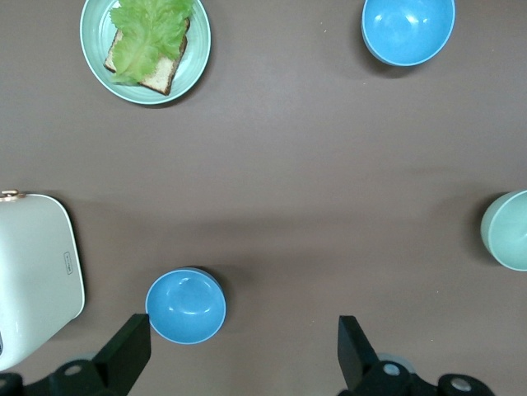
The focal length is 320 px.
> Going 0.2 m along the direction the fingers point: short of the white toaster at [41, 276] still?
yes
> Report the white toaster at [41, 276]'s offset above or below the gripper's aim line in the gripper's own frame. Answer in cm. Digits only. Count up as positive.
-7.5
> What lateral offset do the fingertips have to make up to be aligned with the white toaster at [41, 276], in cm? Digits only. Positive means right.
-32.2
